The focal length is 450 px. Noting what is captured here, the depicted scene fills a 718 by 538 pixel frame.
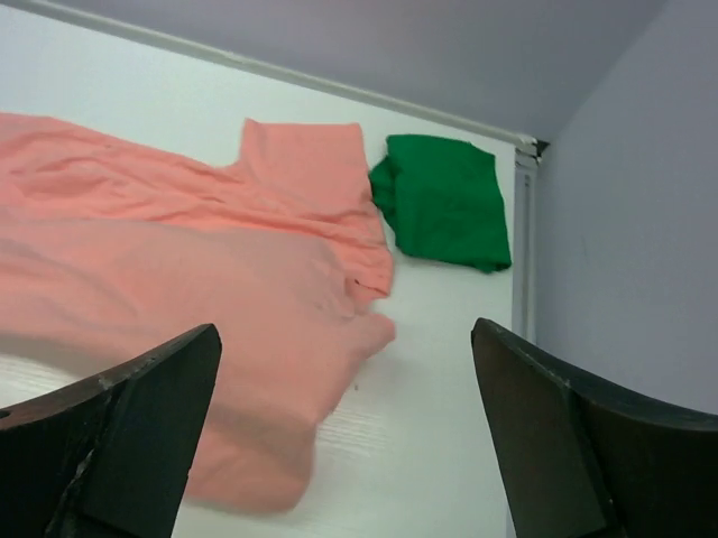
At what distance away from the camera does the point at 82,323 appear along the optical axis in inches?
18.00

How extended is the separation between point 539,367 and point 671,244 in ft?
1.536

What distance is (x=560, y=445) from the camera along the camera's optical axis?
8.4 centimetres

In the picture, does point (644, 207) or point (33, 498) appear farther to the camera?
point (644, 207)

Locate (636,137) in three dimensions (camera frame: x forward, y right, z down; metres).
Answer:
(0.563, 0.353, -0.173)

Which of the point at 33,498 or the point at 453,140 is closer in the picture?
the point at 33,498

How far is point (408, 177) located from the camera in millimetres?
611

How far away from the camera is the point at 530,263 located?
2.089ft

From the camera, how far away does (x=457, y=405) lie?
52.8cm

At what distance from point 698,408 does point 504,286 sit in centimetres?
26.6

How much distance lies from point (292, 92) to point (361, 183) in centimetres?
19.7

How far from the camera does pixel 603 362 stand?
20.49 inches

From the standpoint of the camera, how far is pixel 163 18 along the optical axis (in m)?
0.697

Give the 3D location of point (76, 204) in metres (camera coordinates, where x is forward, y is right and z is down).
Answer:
(0.545, -0.353, -0.084)

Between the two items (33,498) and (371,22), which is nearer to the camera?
(33,498)

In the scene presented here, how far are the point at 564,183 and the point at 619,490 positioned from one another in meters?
0.704

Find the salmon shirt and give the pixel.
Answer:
[202, 258]

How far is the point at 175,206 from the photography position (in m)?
0.565
